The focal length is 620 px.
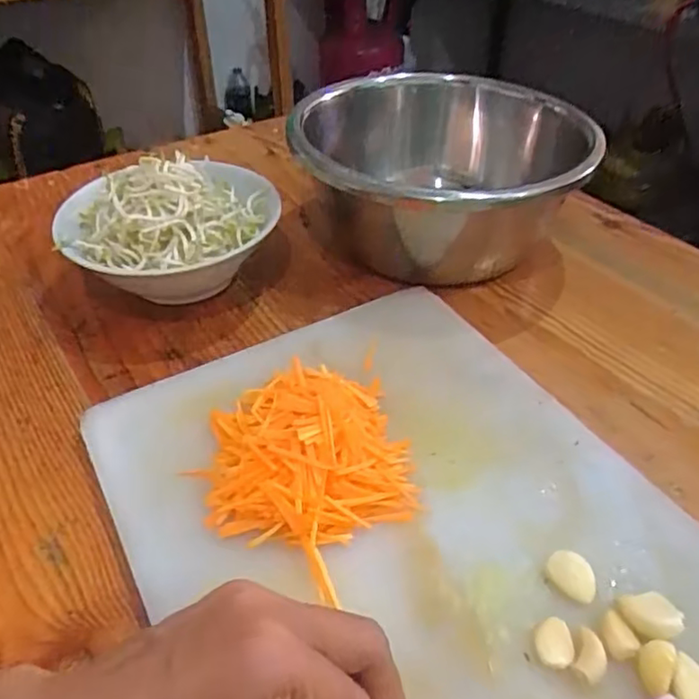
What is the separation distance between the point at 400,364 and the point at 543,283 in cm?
14.7

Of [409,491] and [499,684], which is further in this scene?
[409,491]

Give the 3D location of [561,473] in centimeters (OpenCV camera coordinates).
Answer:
(11.1, 6.5, 32.6)

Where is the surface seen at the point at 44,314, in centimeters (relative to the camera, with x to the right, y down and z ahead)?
(-22.7, -2.6, 46.1)

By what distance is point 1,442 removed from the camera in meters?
0.36

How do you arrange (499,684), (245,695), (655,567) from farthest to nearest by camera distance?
(655,567), (499,684), (245,695)

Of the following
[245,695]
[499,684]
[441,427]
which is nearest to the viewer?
[245,695]

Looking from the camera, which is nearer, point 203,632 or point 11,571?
point 203,632

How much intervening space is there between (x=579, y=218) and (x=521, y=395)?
0.23 meters

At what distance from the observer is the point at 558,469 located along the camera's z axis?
328 mm

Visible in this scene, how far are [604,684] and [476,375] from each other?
178 millimetres

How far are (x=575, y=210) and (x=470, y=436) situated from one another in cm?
28.4

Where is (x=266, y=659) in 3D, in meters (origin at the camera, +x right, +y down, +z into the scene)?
(-0.025, 0.093, 0.186)

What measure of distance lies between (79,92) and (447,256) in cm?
157.4

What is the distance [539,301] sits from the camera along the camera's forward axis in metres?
0.45

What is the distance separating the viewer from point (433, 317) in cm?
41.5

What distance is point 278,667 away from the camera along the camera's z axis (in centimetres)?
18.6

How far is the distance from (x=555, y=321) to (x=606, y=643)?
228 mm

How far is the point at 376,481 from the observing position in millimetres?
312

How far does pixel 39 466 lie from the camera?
0.35 meters

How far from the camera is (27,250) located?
52.7cm

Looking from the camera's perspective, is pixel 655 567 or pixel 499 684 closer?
pixel 499 684

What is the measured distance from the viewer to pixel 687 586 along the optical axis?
276mm
